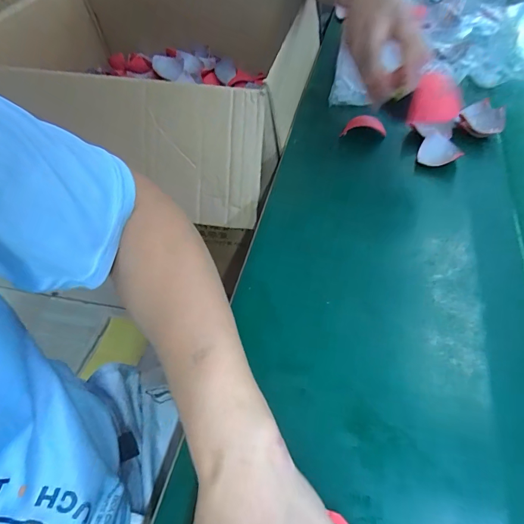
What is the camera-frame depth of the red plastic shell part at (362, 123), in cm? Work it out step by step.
Opposite edges: (340, 133), (386, 134)
True size parallel to the image plane ≈ 6.6 cm
Apparent size = √((386 − 340)² + (134 − 133)²) = 46 px
Focal length ≈ 350 px
Distance from the camera = focal length × true size / apparent size = 350 × 6.6 / 46 = 50.2 cm
